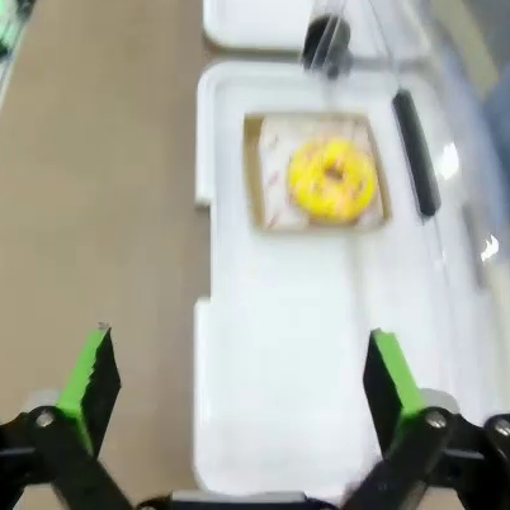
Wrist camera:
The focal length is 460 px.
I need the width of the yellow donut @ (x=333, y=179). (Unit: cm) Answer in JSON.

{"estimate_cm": 9.2}

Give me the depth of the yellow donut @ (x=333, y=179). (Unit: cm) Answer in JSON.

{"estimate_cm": 46.0}

